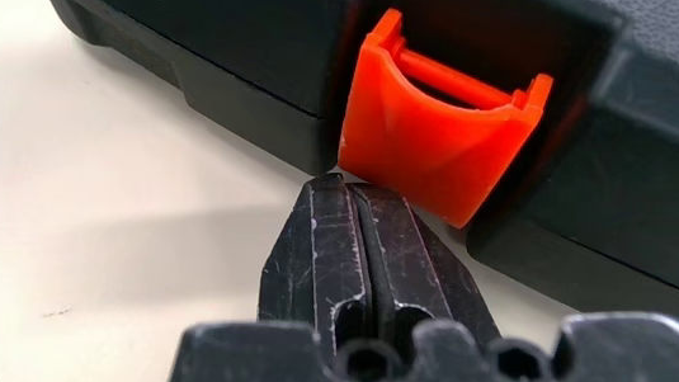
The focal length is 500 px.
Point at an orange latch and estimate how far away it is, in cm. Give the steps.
Position in the image: (443, 131)
Edges: (352, 86), (514, 157)
Span in pixels = sqrt((514 - 352)**2 + (157 - 86)**2) = 177 px
Actual span ~ 2.6 cm
Distance from the camera = focal length * actual span / span in pixels = 500 * 2.6 / 177 = 7.3 cm
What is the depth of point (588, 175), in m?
0.070
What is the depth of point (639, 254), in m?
0.077
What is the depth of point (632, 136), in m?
0.063
